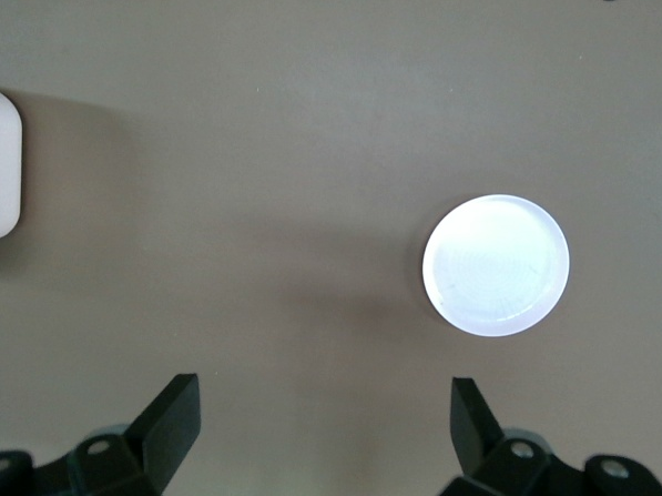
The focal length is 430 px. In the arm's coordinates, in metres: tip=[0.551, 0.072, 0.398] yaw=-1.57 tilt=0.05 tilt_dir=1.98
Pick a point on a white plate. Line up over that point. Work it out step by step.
White plate: at (496, 254)
Spot straight below the gripper: (360, 235)
Gap right in the picture ≈ 0.177 m
Gap up in the picture ≈ -0.026 m
Picture right, in the arm's axes = (cos(yaw), sin(yaw)) = (cos(-1.57), sin(-1.57)) = (0.001, -1.000)
Picture up, in the arm's axes = (-sin(yaw), cos(yaw)) = (1.000, 0.001)
Move = gap right · picture right + gap up · picture up = 0.177 · (0.001, -1.000) + (-0.026) · (1.000, 0.001) = (-0.026, -0.177) m
Goal = tip + move = (0.551, 0.072) + (-0.026, -0.177) = (0.525, -0.105) m
Distance to move = √((-0.026)² + (-0.177)²) = 0.179 m
Lined up before moving (within 0.02 m)? 0.179 ≥ 0.02, so no
